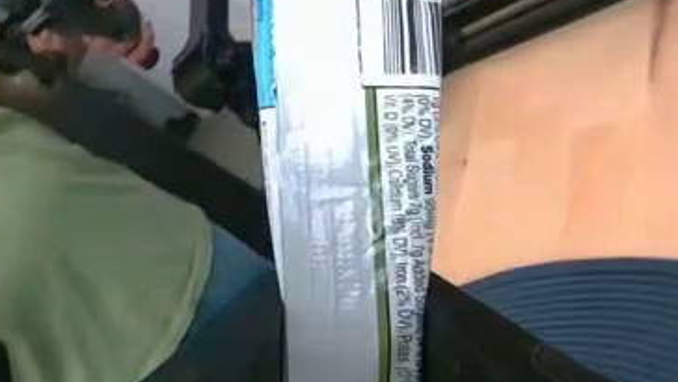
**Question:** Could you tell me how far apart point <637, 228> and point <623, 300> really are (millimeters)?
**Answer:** That's roughly 43 millimeters.

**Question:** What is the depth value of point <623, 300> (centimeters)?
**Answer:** Its depth is about 32.5 centimeters.

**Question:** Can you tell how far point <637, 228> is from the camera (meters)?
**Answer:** Around 0.342 meters.

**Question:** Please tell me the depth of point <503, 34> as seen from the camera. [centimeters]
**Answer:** Roughly 51.1 centimeters from the viewpoint.

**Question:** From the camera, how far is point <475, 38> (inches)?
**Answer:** 20.9 inches from the camera.

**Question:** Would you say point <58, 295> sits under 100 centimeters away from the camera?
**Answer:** Yes

